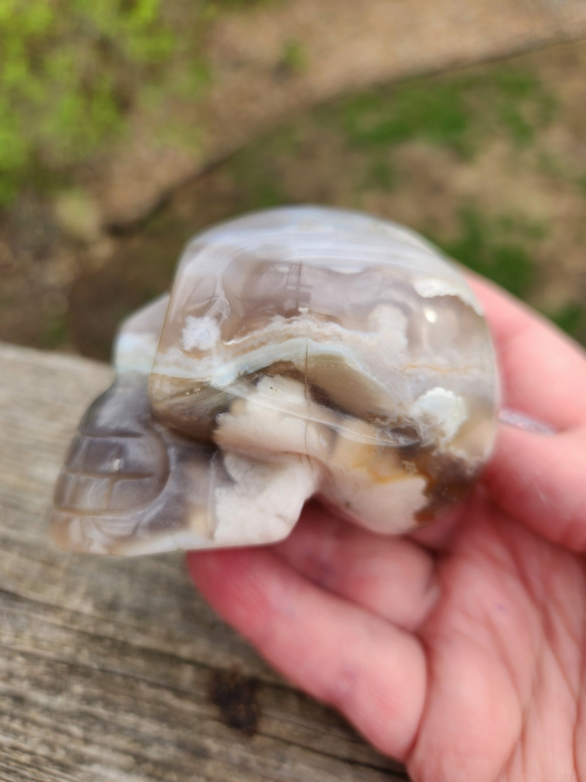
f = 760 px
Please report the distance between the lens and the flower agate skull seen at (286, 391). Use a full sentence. Along the camera's viewing axis, the flower agate skull seen at (286, 391) is 4.6in out.
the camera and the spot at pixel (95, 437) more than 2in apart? yep
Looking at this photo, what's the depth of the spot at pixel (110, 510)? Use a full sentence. The spot at pixel (110, 510) lies at roughly 4.7in from the camera.
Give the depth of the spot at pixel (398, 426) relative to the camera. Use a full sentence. The spot at pixel (398, 426) is at a depth of 4.5in.
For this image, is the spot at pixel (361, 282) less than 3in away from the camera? nope
